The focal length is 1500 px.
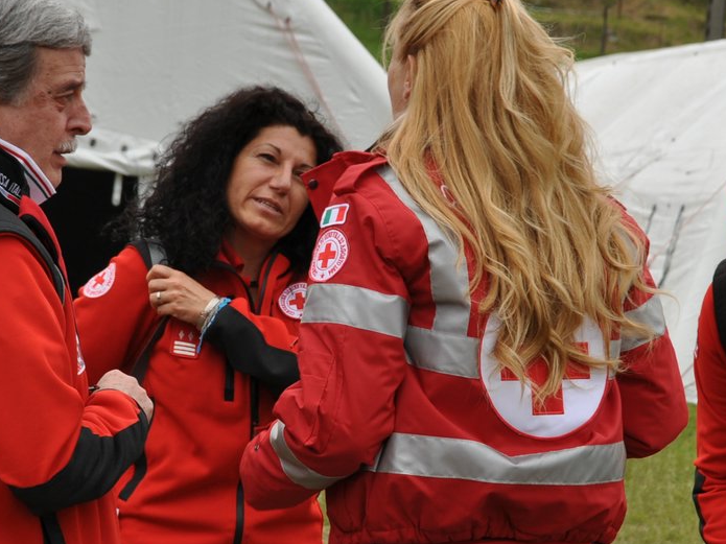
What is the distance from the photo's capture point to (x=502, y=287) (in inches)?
88.2

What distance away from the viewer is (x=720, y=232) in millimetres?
12480

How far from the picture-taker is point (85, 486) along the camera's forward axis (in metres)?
2.18

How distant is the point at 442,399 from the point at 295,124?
4.12 ft

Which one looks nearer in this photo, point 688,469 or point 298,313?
point 298,313

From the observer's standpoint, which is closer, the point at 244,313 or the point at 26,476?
the point at 26,476

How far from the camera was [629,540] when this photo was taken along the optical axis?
8006 millimetres

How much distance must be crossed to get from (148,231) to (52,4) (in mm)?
913

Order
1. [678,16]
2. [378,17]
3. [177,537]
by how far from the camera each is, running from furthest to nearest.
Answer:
1. [678,16]
2. [378,17]
3. [177,537]

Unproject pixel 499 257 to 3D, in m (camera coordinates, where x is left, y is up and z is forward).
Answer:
(-0.21, 0.02, 2.26)

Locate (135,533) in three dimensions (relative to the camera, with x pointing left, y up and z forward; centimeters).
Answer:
(46, -53, 300)

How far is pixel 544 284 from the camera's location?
2280 millimetres

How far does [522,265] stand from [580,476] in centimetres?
34

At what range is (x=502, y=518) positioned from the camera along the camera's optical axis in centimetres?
224

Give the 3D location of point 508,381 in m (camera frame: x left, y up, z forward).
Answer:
(-0.22, -0.17, 2.25)

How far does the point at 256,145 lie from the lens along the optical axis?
10.9 feet

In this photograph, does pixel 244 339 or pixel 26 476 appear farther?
pixel 244 339

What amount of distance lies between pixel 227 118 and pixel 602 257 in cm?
124

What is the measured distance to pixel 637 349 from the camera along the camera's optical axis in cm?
246

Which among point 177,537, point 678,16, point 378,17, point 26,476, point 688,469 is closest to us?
point 26,476

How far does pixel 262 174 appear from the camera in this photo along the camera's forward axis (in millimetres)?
3240

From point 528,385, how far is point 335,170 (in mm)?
542

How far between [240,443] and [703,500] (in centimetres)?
94
